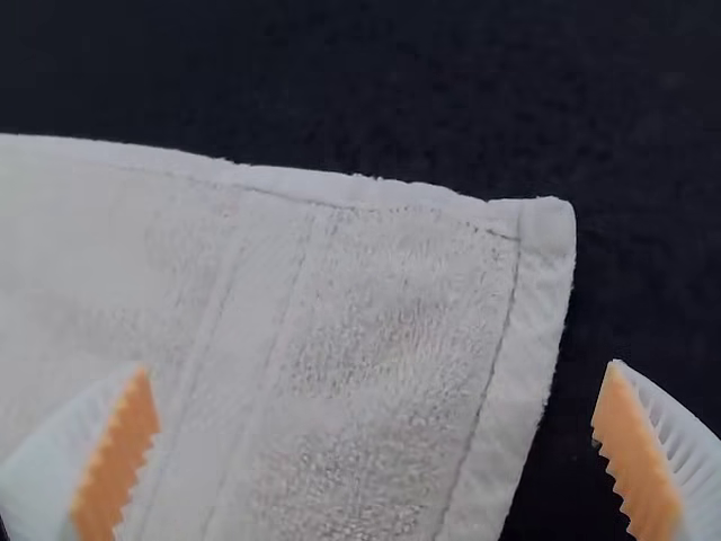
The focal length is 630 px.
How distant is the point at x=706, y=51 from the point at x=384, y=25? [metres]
0.112 metres
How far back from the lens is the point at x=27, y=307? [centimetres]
18.1 centimetres
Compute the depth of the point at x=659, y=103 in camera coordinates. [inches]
6.2 inches
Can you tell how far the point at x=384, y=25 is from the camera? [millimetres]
193 millimetres
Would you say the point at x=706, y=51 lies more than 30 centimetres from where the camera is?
No
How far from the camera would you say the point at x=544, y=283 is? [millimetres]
144 millimetres
